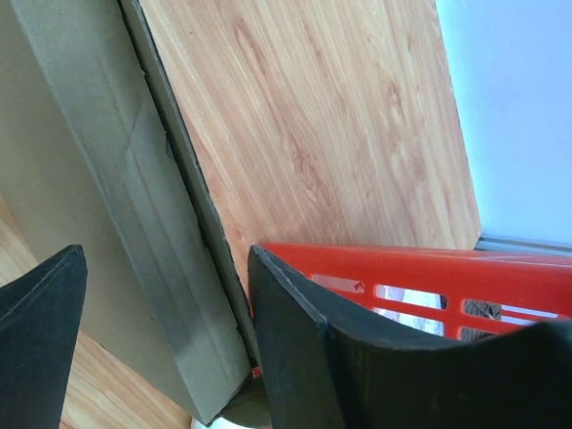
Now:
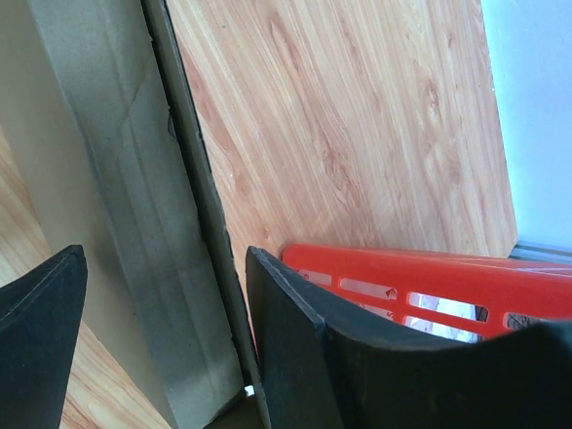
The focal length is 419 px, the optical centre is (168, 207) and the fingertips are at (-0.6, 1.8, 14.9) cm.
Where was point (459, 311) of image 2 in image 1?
[425, 301]
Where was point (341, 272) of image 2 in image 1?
[313, 268]
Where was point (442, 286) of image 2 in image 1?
[411, 278]
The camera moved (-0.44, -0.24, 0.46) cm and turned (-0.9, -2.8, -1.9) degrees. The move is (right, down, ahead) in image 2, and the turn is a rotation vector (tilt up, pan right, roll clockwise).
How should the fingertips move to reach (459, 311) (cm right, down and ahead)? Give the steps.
Match in image 1: (425, 301)
Lens distortion: small, but there's too little parallax to triangulate reliably
Depth by eye: about 22.9 cm
Right of the camera: about 16.1 cm
Down from the camera: about 5.8 cm
From the fingertips = (right, down, depth) - fingertips = (16.1, 5.8, 22.9) - (-0.6, 1.8, 14.9) = (16.7, 4.0, 8.0) cm
Between the fingers? no
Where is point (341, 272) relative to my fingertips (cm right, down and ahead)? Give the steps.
Match in image 1: (313, 268)
Lens distortion: small
Without the rotation = (313, 268) rotated by (0.9, 2.8, 1.9) degrees = (334, 268)
Parallax in x = 334 - 341 = -7 px, too small to triangulate
Depth by eye: about 29.8 cm
Right of the camera = (x - centre x) * depth / focal length = (341 - 168) * 29.8 / 419 = 12.3 cm
Down from the camera = (y - centre y) * depth / focal length = (272 - 207) * 29.8 / 419 = 4.6 cm
From the fingertips = (right, down, depth) - fingertips = (12.3, 4.6, 29.8) - (-0.6, 1.8, 14.9) = (12.9, 2.8, 14.9) cm
Between the fingers? no
